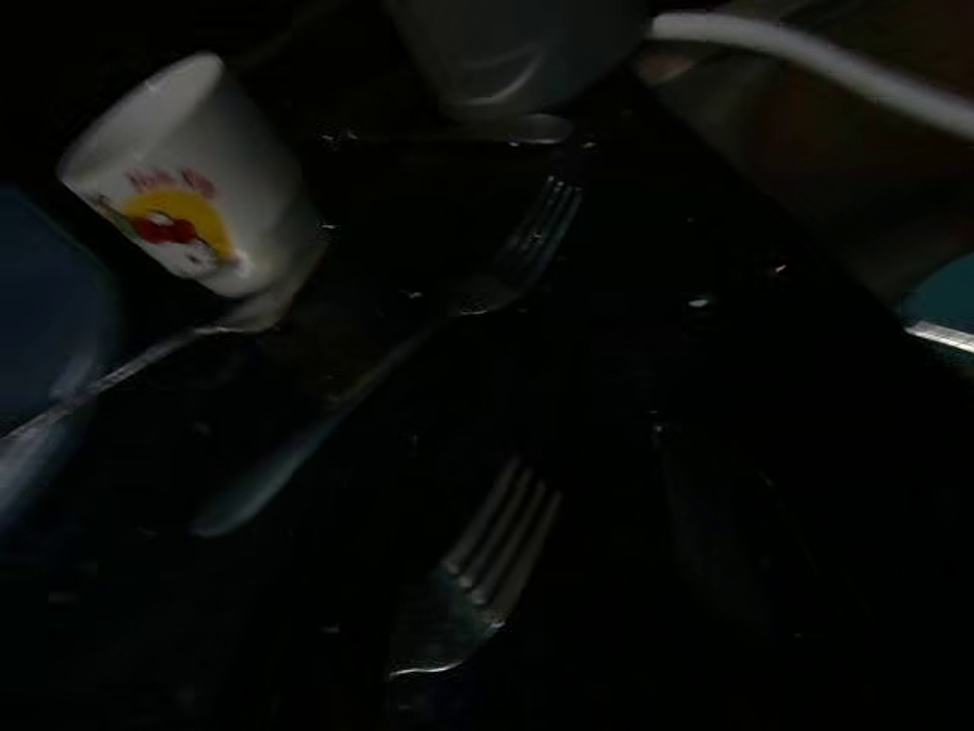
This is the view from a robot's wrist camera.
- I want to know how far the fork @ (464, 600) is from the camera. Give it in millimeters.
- 157mm
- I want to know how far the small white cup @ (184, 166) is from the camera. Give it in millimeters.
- 244mm
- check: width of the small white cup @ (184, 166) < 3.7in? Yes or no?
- Yes
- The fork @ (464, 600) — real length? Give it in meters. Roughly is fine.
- 0.06m
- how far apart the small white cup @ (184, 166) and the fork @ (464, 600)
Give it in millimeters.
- 199mm
